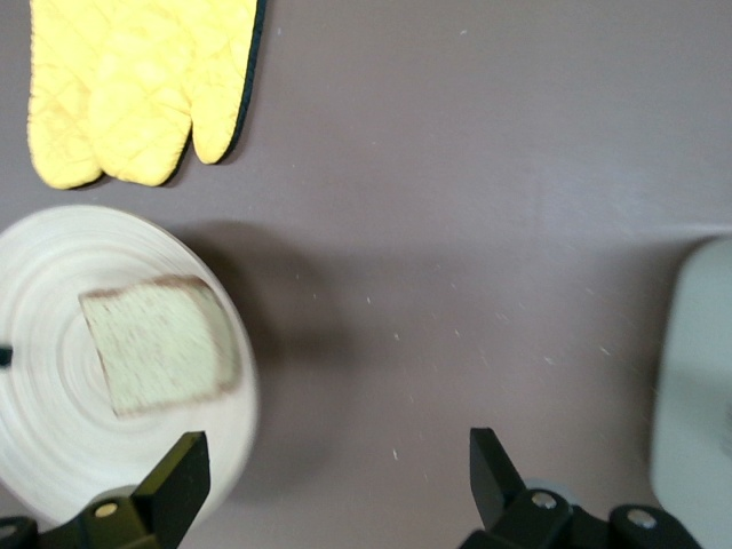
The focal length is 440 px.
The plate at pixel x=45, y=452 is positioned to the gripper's left.
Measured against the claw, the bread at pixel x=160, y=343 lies left.
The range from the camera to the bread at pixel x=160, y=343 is 35.6 cm.
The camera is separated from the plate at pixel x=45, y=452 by 43.5 cm.
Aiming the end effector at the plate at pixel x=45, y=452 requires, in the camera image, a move down.
